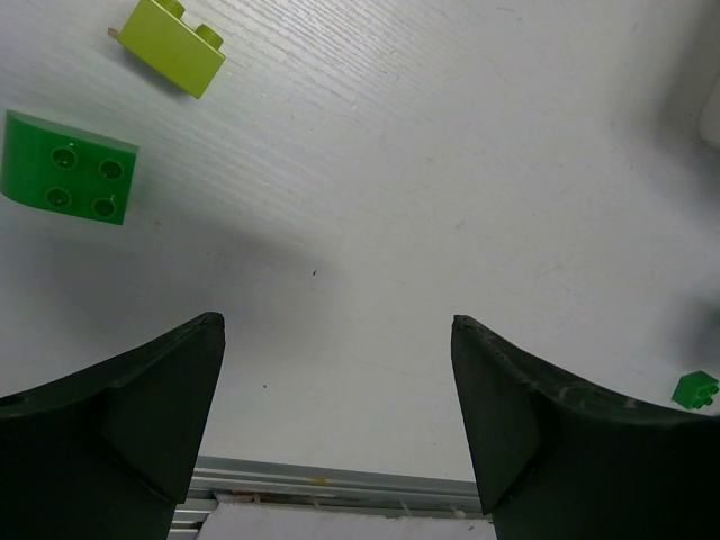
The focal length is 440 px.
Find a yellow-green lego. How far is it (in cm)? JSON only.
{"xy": [183, 53], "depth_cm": 15.7}
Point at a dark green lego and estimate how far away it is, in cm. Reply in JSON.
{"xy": [63, 169], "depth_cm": 16.8}
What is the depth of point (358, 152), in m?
0.230
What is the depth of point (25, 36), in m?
0.164
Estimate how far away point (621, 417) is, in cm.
6.1
